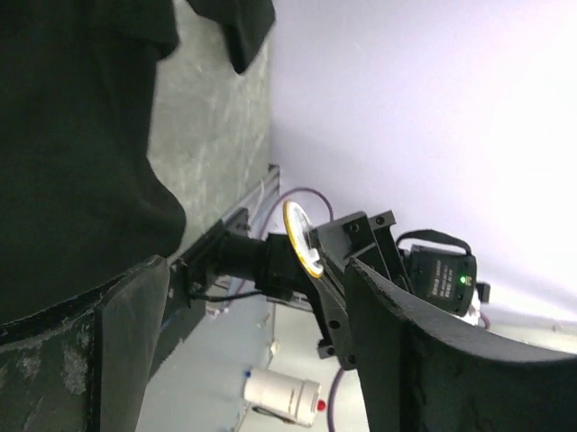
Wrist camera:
What's the distance from my viewpoint to the shirt near (25, 135)? Answer in cm.
23
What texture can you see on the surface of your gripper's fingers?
They have fine ridges or lines running across them.
gripper has to go right for the shirt near (25, 135)? Yes or no?
No
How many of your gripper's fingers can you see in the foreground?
I can see two of them.
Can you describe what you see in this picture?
I see dark fabric on a grey surface, with black robotic equipment that has a yellow ring, a white cylinder and a pale wall beyond it, and my own dark gripper fingers in the foreground.
